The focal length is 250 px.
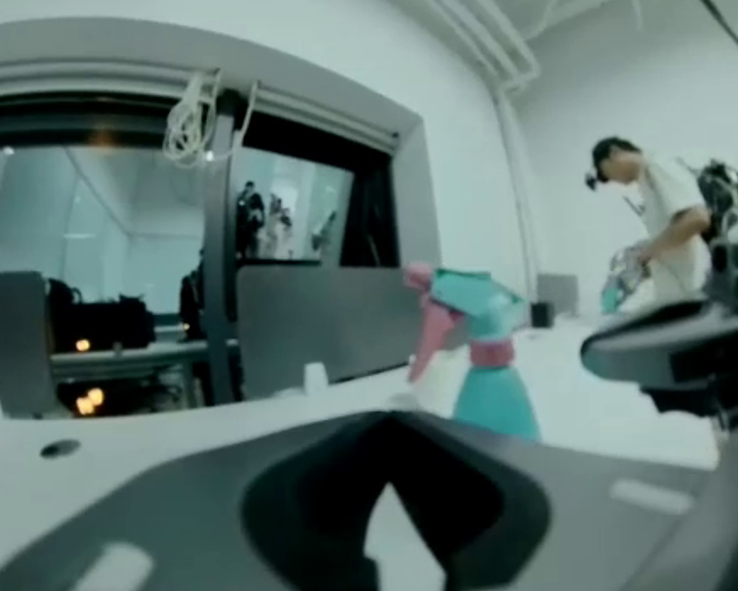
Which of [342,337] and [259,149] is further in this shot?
[259,149]

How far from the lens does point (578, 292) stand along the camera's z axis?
147.8cm

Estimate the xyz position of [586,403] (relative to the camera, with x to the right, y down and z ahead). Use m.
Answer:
(0.318, 0.166, 0.290)

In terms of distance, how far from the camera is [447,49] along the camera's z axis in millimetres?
1366

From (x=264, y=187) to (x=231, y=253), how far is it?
1.448 ft

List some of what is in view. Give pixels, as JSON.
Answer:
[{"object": "trigger", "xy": [424, 332]}]

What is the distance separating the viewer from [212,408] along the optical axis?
15.78 inches

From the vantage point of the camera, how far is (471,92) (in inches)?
57.69

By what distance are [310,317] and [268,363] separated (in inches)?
4.61

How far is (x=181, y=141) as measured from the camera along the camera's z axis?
602 millimetres

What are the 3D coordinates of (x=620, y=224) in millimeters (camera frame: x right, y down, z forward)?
(1773, -488, 1292)

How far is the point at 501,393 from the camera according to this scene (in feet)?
0.456

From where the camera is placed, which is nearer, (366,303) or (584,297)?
(366,303)

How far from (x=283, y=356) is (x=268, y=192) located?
2.950ft

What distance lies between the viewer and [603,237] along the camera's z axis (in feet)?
4.618

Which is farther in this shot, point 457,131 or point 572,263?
point 572,263

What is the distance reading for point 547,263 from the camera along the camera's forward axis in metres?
1.739

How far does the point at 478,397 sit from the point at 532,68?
2645 mm
